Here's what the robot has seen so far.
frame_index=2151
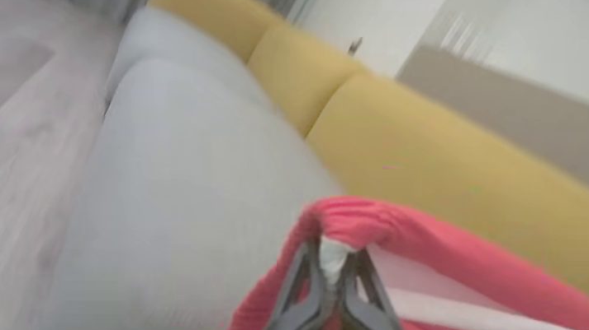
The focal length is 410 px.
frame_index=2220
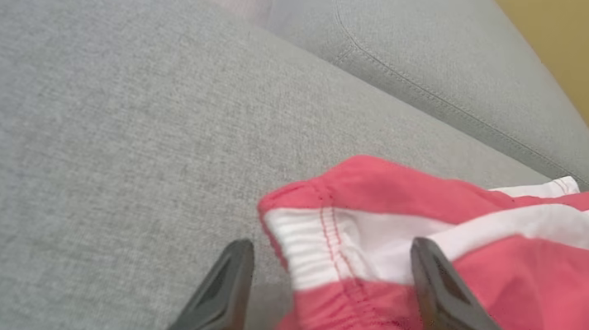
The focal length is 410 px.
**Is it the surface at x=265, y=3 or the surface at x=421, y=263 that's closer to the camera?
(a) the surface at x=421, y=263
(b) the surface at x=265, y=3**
a

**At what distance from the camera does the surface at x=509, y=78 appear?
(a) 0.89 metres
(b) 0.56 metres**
b

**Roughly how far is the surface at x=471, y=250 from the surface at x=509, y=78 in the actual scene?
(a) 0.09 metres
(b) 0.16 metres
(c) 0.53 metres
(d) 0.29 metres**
c

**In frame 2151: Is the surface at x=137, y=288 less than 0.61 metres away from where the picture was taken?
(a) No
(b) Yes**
b

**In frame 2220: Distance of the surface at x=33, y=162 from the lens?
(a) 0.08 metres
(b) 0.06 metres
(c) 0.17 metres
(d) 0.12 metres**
d

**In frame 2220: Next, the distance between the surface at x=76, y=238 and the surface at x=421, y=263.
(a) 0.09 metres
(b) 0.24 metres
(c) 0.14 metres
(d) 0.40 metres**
a

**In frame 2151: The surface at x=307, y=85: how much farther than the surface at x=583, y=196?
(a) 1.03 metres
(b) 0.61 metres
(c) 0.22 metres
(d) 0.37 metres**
a

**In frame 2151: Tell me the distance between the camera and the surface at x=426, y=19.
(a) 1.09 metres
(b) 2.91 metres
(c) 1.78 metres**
c

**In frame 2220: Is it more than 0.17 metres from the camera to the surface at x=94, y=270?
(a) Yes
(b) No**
b

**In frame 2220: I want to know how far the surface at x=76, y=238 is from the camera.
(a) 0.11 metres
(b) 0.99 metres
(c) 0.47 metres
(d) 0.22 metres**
a

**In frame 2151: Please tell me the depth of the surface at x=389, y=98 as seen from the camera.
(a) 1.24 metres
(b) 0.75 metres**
a

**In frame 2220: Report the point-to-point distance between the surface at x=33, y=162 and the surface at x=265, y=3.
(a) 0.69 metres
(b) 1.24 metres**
b

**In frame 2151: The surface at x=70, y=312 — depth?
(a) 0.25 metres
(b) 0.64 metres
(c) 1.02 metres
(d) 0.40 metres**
d

